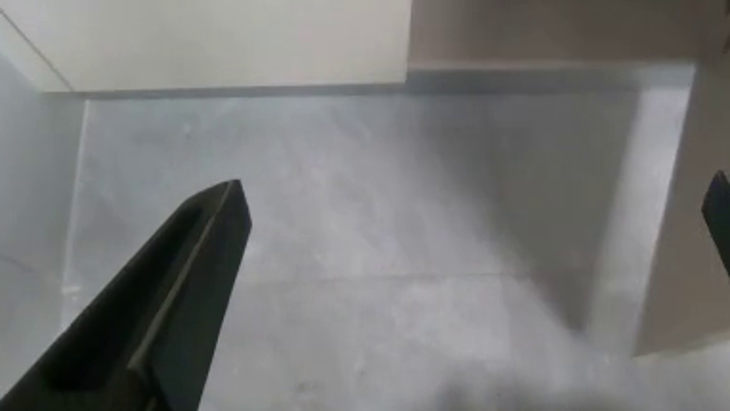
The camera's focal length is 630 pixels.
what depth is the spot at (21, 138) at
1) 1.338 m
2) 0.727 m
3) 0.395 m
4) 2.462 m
2
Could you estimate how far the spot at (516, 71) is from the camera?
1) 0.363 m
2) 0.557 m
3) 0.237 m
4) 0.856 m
4
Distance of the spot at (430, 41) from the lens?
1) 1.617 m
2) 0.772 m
2
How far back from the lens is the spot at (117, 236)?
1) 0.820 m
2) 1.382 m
1
